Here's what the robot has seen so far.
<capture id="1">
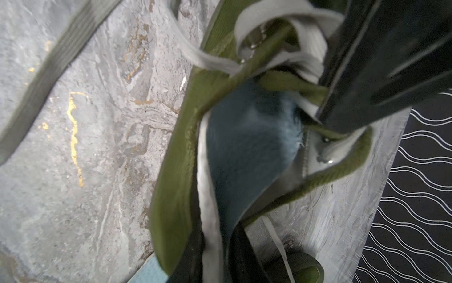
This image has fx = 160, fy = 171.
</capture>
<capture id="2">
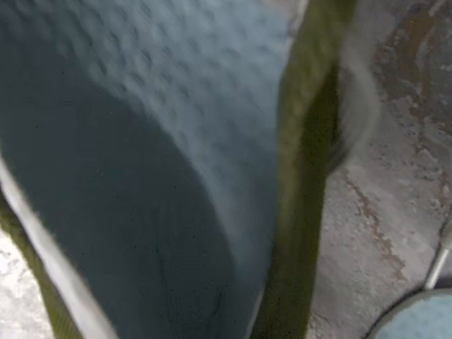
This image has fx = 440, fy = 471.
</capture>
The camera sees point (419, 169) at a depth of 17.4 cm.
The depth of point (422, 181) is 17.5 cm.
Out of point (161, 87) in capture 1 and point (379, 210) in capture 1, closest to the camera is point (161, 87) in capture 1.
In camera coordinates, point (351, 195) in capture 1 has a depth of 33.2 cm.
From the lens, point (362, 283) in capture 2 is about 18.1 cm away.
